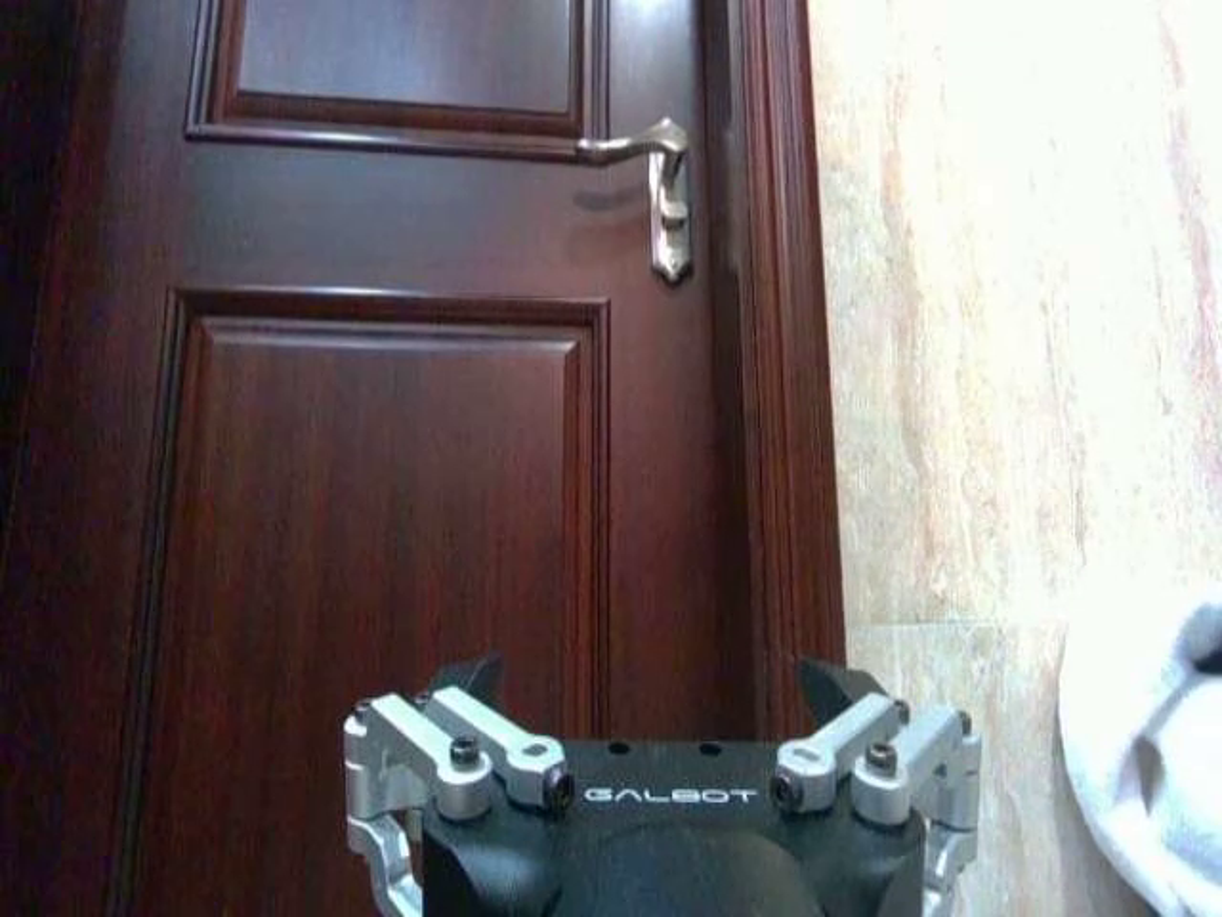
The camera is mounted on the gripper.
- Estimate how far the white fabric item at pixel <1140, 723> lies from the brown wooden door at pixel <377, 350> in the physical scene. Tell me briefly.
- 76.3 cm
